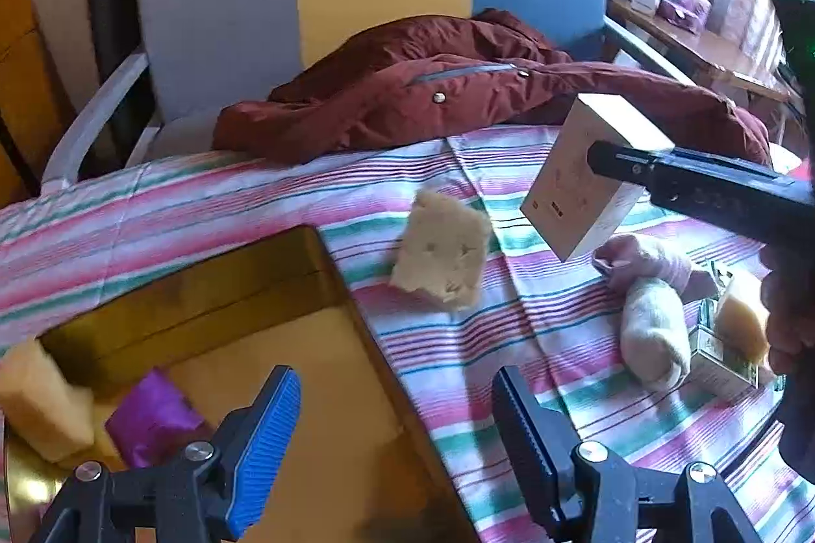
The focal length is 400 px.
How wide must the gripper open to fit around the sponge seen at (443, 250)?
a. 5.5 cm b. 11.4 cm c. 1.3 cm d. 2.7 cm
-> a
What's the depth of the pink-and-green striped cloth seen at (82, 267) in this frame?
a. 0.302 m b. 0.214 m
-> a
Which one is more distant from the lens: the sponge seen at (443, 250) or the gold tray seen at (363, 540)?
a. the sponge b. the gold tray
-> a
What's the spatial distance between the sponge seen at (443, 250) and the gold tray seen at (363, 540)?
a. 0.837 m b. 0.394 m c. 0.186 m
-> c
